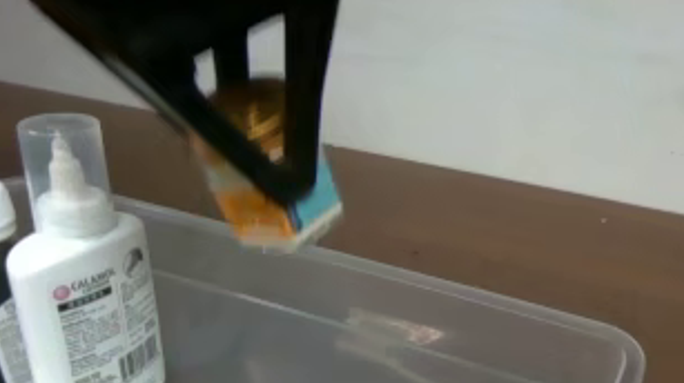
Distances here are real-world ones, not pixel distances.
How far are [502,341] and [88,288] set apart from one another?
0.177 metres

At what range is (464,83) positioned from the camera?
64.5 cm

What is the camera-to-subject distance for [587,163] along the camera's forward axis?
612mm

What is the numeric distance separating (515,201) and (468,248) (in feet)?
0.325

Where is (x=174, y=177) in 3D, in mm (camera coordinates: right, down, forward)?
(-143, -11, 678)

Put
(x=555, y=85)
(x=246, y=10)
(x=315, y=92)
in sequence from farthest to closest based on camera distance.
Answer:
(x=555, y=85), (x=315, y=92), (x=246, y=10)

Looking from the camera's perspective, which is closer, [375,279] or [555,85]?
[375,279]

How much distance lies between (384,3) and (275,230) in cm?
44.2

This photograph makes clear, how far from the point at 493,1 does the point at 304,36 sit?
42.7 centimetres

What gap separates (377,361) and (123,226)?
128 mm

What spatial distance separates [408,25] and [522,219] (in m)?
0.203

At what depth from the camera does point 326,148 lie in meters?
0.738

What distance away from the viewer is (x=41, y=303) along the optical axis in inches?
12.49

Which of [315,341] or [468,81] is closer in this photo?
[315,341]

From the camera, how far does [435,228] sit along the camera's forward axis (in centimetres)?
57.0

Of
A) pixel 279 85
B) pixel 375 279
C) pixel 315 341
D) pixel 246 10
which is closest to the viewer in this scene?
pixel 246 10

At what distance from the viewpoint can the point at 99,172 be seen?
329 millimetres

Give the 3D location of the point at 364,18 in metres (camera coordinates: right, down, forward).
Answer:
(0.023, -0.154, 0.674)

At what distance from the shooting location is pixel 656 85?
557mm

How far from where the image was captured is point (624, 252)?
0.523 m

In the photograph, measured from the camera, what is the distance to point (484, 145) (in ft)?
2.156

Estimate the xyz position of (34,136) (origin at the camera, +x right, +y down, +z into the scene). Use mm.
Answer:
(-119, -20, 315)
